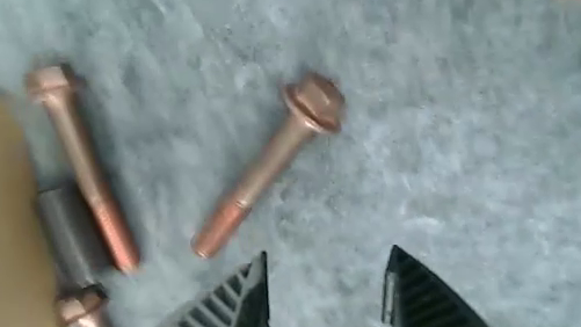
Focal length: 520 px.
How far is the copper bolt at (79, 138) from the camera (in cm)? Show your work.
Actual size ≈ 7.3 cm
Edge pixels: (44, 69), (139, 257)
Apparent size = √((139 - 44)² + (257 - 69)²) = 211 px
Depth = focal length · actual size / apparent size = 520 · 7.3 / 211 = 18.0 cm
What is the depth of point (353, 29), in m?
0.164
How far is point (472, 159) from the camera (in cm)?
16.6
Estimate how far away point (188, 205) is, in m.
0.193
